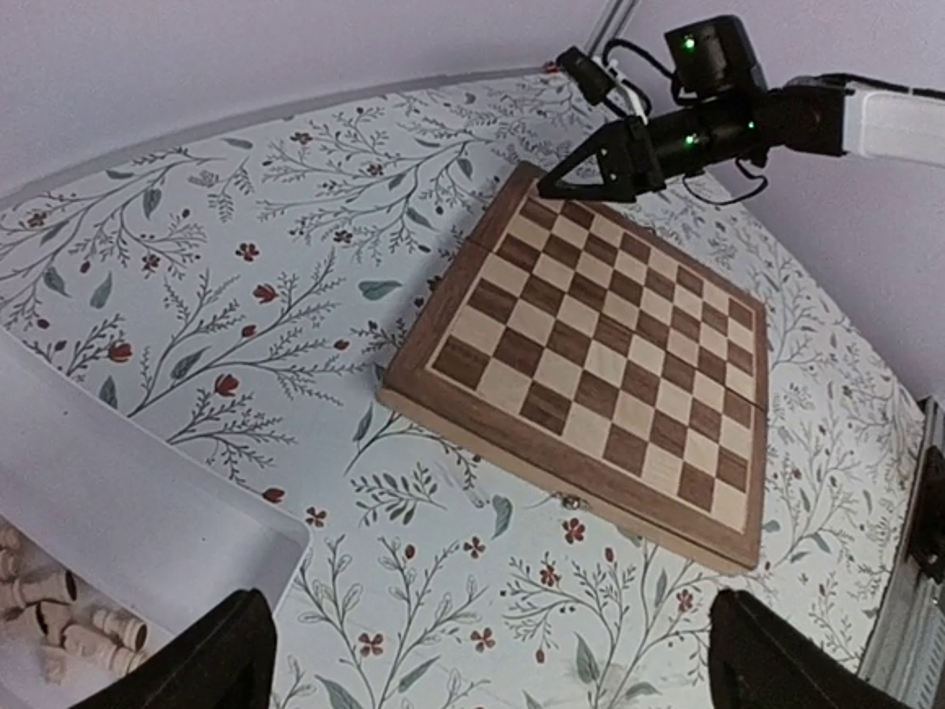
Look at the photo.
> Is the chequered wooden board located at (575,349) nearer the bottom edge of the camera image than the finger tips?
no
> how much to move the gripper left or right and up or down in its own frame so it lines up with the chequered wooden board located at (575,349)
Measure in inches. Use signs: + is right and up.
2.4, -3.2
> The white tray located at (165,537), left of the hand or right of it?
left
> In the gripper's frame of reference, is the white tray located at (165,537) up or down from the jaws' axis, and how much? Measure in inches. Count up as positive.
-4.3
